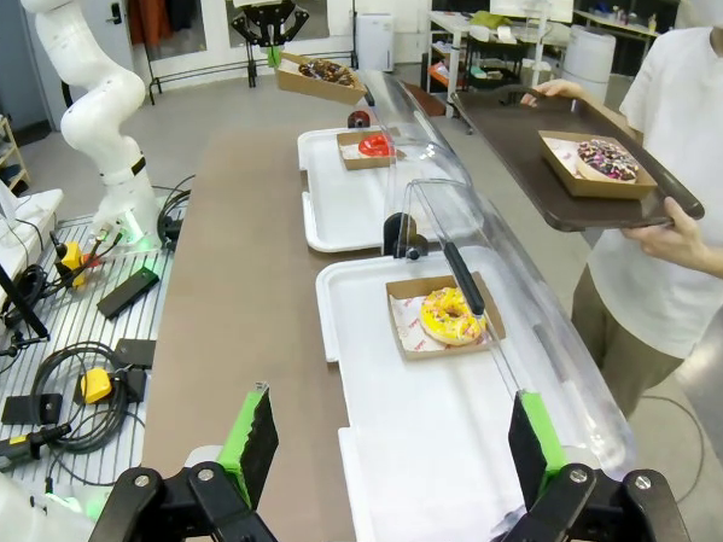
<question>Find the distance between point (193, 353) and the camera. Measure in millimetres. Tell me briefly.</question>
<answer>The estimated depth of point (193, 353) from the camera is 592 millimetres.</answer>
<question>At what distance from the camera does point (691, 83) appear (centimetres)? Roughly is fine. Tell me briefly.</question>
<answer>In camera coordinates, point (691, 83) has a depth of 47 centimetres.</answer>
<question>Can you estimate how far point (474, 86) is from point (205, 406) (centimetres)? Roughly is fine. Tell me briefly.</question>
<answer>The direct distance between point (205, 406) and point (474, 86) works out to 298 centimetres.</answer>
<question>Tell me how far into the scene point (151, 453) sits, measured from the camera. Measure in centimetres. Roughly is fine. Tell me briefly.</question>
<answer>From the viewpoint of this photo, point (151, 453) is 48 centimetres away.</answer>
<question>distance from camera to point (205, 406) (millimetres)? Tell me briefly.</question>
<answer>Seen from the camera, point (205, 406) lies at a depth of 529 millimetres.</answer>
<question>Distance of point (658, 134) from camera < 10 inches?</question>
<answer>nope</answer>
